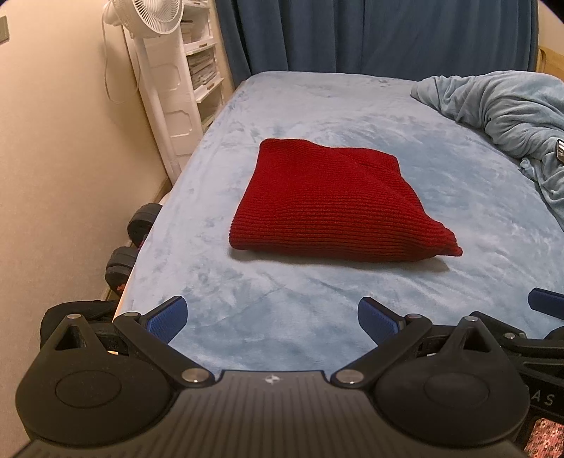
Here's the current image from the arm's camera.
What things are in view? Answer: A folded red knitted garment, a light blue bed, a bunched-up blanket, a white fan, white shelves, dark blue curtains and black gripper parts are in view.
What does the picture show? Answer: A black gripper is held over a light blue bed where a red knitted garment lies folded, with a fan and dark curtains behind.
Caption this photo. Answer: Folded red knit on a blue bed
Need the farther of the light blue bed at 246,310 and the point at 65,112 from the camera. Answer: the point at 65,112
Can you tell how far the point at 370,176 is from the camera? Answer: 37.9 centimetres
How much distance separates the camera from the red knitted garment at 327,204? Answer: 34.6 centimetres
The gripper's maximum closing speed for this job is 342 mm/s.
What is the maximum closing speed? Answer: The maximum closing speed is 342 mm/s.
